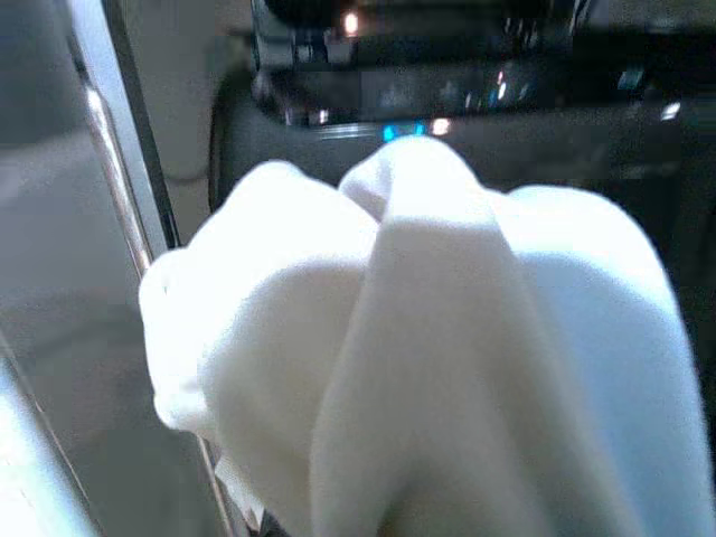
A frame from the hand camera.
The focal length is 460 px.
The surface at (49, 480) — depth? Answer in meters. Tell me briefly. From where the picture was taken, the surface at (49, 480) is about 0.187 m away.
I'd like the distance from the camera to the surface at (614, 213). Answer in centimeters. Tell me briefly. In this image, the depth of the surface at (614, 213) is roughly 7.9 cm.
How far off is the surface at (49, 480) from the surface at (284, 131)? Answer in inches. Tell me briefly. The distance of the surface at (284, 131) from the surface at (49, 480) is about 9.1 in.
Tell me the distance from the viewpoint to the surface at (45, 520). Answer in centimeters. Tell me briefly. The camera sees the surface at (45, 520) at a depth of 18.5 cm.
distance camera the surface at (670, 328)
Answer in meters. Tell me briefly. The camera sees the surface at (670, 328) at a depth of 0.069 m.
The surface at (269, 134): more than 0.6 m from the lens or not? no
